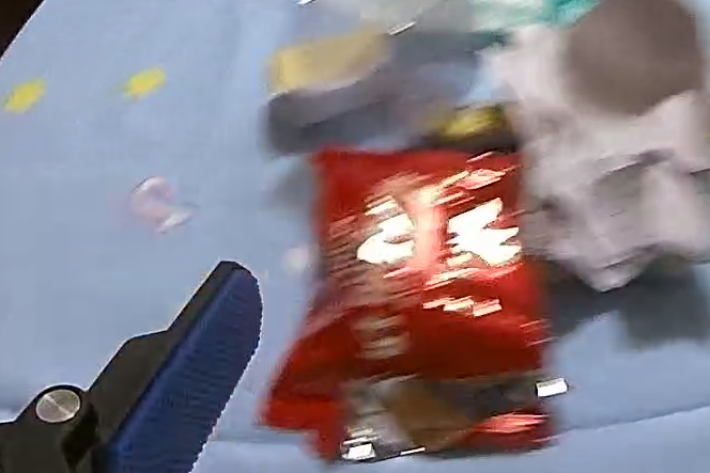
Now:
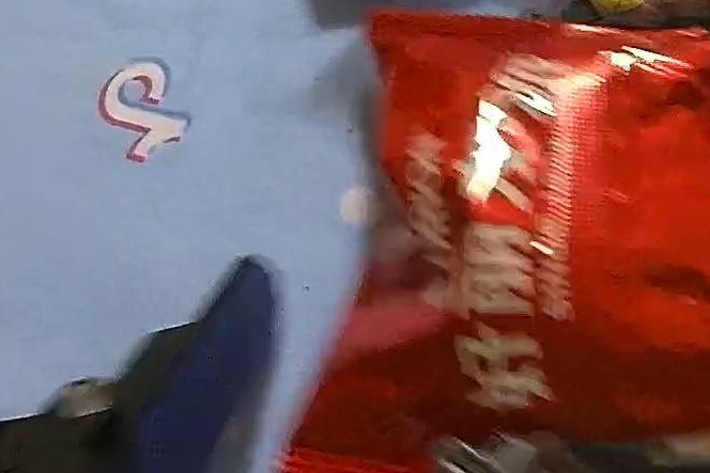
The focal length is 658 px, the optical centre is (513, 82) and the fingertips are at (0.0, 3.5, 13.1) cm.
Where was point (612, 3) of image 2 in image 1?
[464, 130]
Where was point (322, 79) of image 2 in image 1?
[279, 186]
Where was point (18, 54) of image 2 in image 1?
[65, 168]
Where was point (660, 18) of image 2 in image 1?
[492, 138]
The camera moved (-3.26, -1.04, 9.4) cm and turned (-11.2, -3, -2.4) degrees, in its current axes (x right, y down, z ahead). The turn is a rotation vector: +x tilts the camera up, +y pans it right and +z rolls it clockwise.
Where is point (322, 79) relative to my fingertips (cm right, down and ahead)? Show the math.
Same point in image 1: (279, 186)
Lens distortion: too large to triangulate
Estimated depth ≈ 15.8 cm
Right of the camera = (x − centre x) × depth / focal length = (322 − 513) × 15.8 / 658 = -4.6 cm
Down from the camera = (y − centre y) × depth / focal length = (79 − 82) × 15.8 / 658 = -0.1 cm
From the fingertips = (right, down, depth) − fingertips = (-4.6, -0.1, 15.8) − (0.0, 3.5, 13.1) = (-4.6, -3.6, 2.7) cm
Between the fingers? no
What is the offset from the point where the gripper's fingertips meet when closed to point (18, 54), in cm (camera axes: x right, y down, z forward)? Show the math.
Same point in image 1: (65, 168)
Lens distortion: large, but it mostly cancels out here
Corrected for the turn = (65, 168) rotated by (11.2, 3, 2.4) degrees = (115, 21)
Shift in x = 115 − 18 = 97 px
Pixels from centre = 115 − 513 = -398 px
Depth = (focal length × move right − pixels from centre × move ahead) / shift = (658 × (-3.26) − (-398) × 9.4) / 97 = (-2145.08 − (-3741.2)) / 97 = 1596.12 / 97 = 16.5 cm
Right of the camera ≈ -15.7 cm
Down from the camera ≈ -0.9 cm
From the fingertips = (right, down, depth) − fingertips = (-15.7, -0.9, 16.5) − (0.0, 3.5, 13.1) = (-15.7, -4.4, 3.4) cm
Between the fingers? no
